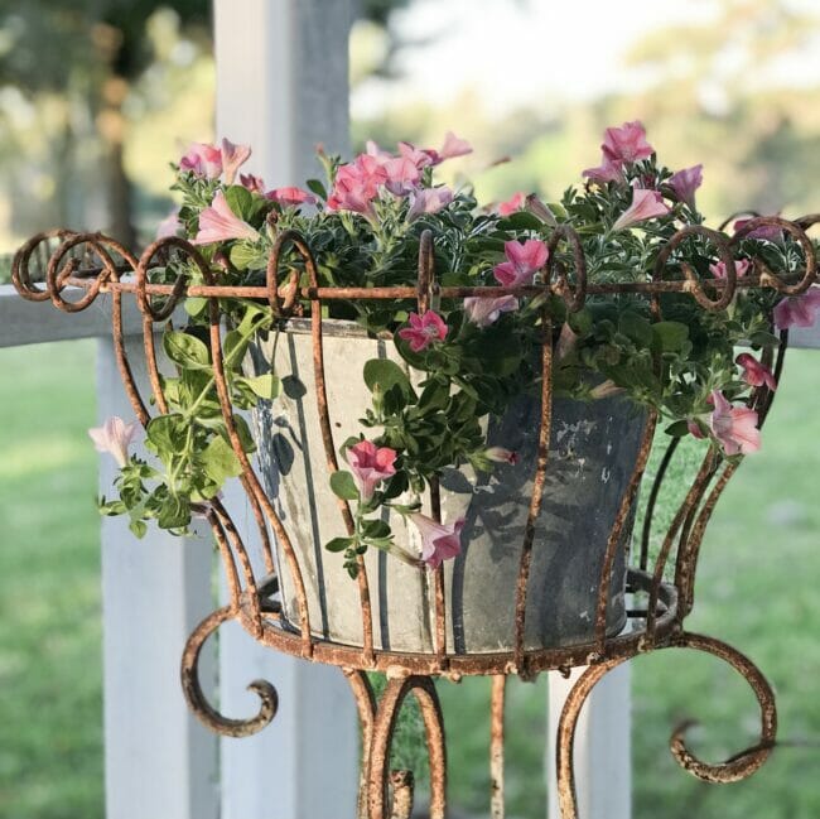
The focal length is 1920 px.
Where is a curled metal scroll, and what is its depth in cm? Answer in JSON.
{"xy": [199, 695], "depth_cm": 156.7}
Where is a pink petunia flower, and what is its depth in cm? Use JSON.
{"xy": [731, 425], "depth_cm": 130.1}
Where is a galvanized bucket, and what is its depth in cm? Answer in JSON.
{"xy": [467, 495], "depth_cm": 130.8}
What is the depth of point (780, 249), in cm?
137.3
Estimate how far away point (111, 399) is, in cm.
175.4
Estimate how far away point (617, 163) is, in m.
1.40
